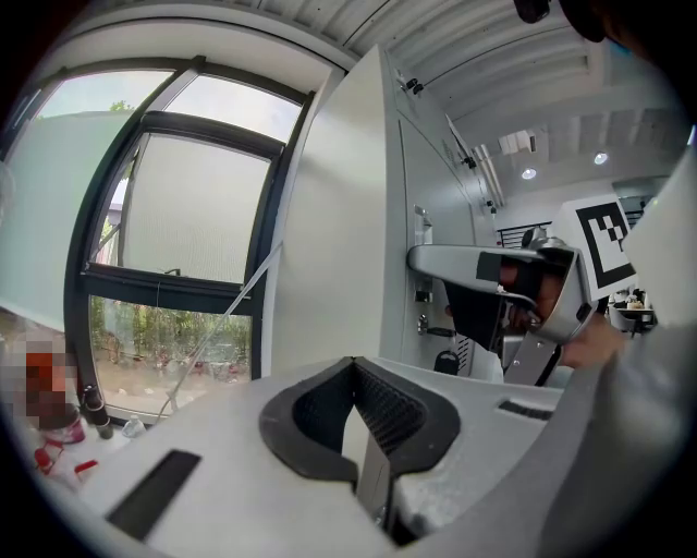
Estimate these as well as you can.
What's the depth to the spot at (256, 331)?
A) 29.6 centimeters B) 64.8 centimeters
B
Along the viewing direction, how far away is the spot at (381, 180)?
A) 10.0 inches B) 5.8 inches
B
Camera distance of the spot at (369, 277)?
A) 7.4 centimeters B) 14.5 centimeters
B
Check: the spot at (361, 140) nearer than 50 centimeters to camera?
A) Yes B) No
A
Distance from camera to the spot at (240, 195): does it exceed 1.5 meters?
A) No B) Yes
A
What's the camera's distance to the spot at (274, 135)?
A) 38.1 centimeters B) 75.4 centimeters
B
